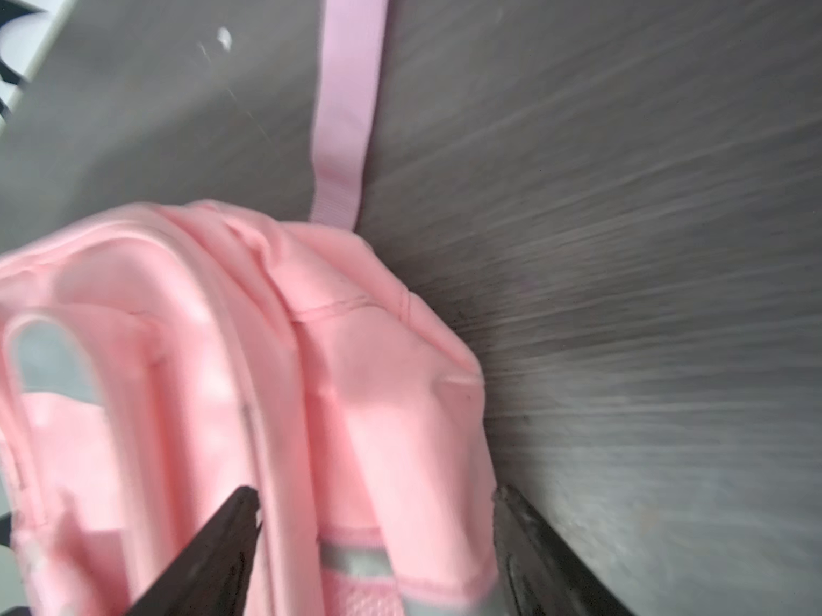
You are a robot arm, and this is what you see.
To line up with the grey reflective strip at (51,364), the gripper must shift left.
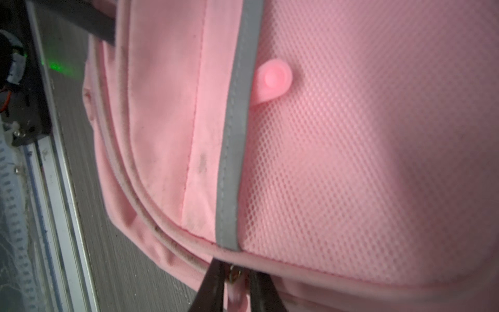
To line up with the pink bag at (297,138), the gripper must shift right.
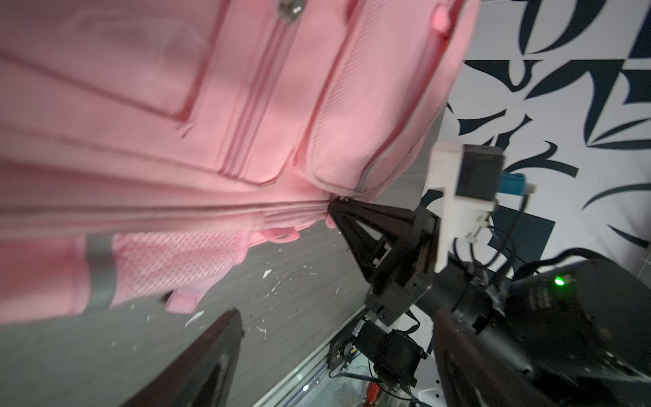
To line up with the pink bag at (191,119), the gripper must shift left.
